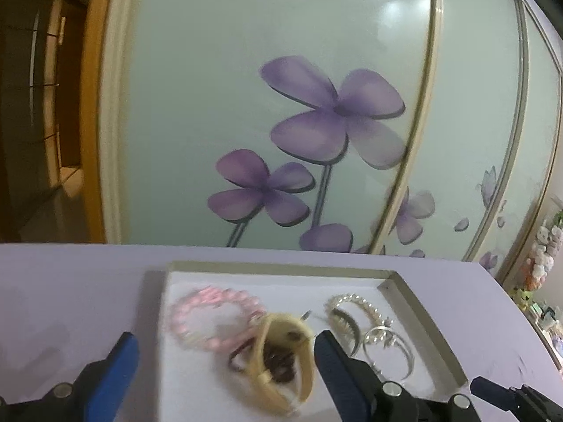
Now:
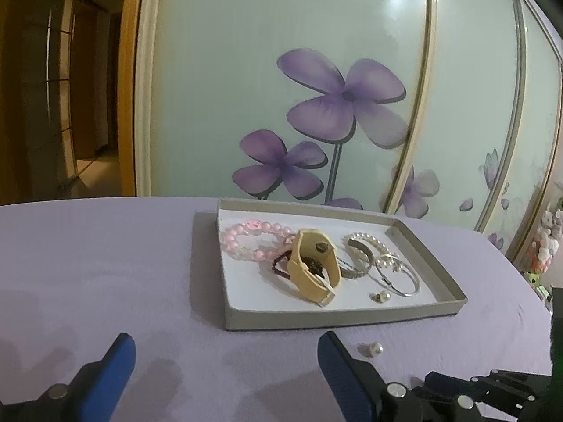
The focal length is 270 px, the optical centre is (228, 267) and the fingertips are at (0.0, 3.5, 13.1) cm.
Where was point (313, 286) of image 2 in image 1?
[274, 404]
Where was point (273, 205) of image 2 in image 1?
[240, 263]
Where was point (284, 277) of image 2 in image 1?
[242, 376]
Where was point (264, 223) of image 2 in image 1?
[226, 291]
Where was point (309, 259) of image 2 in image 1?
[278, 350]
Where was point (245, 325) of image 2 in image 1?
out of view
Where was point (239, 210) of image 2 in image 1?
[197, 272]
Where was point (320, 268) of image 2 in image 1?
[290, 362]
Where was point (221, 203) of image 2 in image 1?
[175, 264]
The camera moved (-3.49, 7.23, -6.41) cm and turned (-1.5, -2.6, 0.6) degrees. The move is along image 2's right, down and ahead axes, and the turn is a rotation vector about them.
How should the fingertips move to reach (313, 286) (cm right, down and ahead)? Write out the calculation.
Match in image 1: (274, 404)
Lens distortion: too large to triangulate
Estimated depth ≈ 23.3 cm
Right of the camera ≈ 7.7 cm
Down from the camera ≈ 1.7 cm
From the fingertips = (right, down, depth) − fingertips = (7.7, 1.7, 23.3) − (0.0, 3.5, 13.1) = (7.7, -1.8, 10.2) cm
Would closing now pinch that exact spot? no
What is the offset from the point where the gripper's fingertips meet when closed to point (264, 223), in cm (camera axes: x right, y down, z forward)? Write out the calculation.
Match in image 1: (226, 291)
Lens distortion: small
Corrected for the turn = (226, 291) rotated by (1.5, 2.6, -0.6) degrees = (238, 284)
Shift in y = 284 − 223 = 61 px
Pixels from centre = 284 − 267 = 17 px
Depth = (focal length × move down − pixels from centre × move ahead) ÷ shift = (270 × 7.23 − 17 × (-6.41)) ÷ 61 = (1952.1 − (-108.97)) ÷ 61 = 2061.07 ÷ 61 = 33.8 cm
Right of the camera = (x − centre x) × depth ÷ focal length = (264 − 228) × 33.8 ÷ 270 = 4.5 cm
Down from the camera = (y − centre y) × depth ÷ focal length = (223 − 267) × 33.8 ÷ 270 = -5.5 cm
From the fingertips = (right, down, depth) − fingertips = (4.5, -5.5, 33.8) − (0.0, 3.5, 13.1) = (4.5, -9.0, 20.7) cm
Would closing now pinch that exact spot? no
